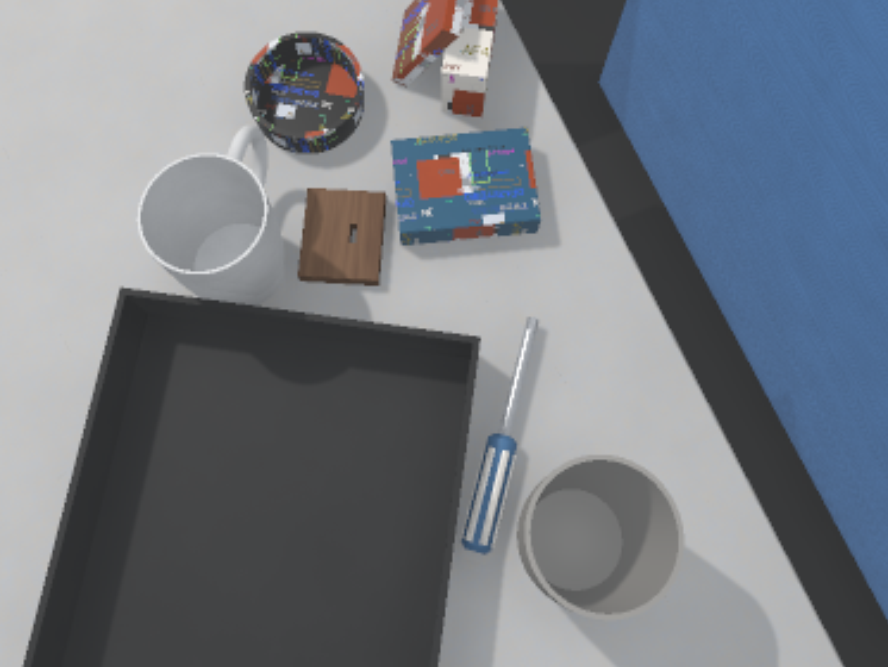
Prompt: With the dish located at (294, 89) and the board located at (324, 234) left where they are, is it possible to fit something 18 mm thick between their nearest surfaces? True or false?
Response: True.

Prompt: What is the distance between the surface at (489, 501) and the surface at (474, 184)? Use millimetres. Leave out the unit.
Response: 212

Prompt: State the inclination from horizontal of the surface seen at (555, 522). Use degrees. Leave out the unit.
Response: 0

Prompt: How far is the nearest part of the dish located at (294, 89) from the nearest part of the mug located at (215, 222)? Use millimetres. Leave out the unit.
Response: 20

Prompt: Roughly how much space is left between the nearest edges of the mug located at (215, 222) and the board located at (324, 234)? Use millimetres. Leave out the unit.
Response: 10

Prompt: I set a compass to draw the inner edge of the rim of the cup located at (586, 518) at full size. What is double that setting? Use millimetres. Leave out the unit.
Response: 77

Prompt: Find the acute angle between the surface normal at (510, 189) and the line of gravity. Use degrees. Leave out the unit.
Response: 0

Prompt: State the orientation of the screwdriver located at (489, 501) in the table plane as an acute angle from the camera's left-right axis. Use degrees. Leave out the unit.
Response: 75

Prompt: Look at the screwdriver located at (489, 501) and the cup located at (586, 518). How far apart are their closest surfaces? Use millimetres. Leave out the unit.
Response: 12

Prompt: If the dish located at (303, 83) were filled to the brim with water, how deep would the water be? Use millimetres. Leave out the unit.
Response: 27

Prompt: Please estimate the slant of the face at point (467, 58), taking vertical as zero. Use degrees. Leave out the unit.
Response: 90

